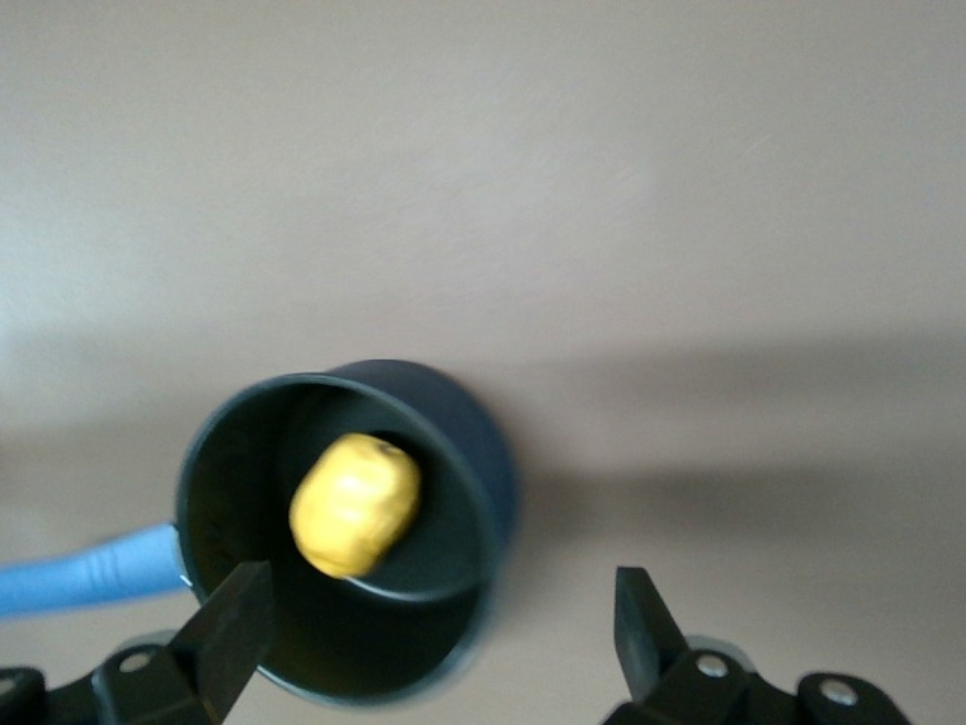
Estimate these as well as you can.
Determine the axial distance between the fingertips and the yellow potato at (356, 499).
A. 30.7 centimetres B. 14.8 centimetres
B
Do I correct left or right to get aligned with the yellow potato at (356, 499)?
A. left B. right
A
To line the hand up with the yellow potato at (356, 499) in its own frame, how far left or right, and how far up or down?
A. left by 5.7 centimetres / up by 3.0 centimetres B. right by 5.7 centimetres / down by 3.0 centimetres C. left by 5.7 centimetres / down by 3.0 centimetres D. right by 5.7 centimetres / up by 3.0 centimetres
C
